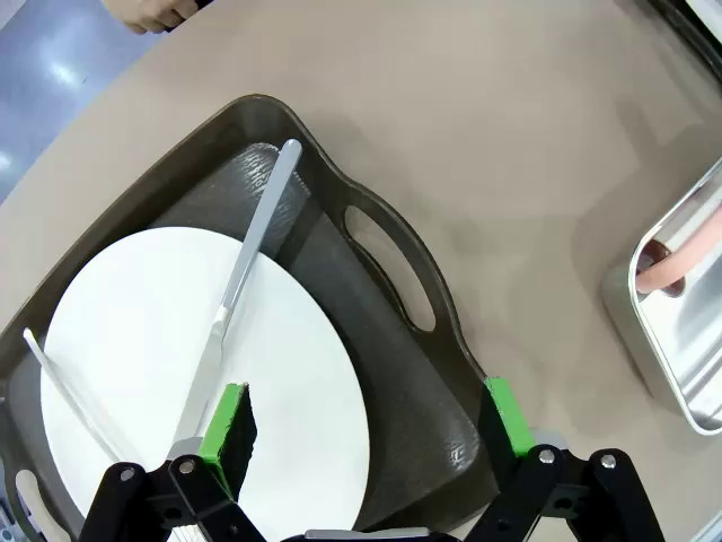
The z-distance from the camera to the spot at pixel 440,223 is twenty-four centimetres.
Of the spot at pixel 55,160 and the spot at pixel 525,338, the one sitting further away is the spot at pixel 55,160.
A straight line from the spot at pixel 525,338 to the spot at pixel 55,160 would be forty-one centimetres long.
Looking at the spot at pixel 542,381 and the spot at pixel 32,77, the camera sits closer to the spot at pixel 542,381.
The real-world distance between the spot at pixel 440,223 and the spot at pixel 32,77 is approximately two hundred thirty-seven centimetres.
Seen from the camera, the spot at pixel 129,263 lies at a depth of twenty-four centimetres.
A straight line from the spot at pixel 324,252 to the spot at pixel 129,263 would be thirteen centimetres long.
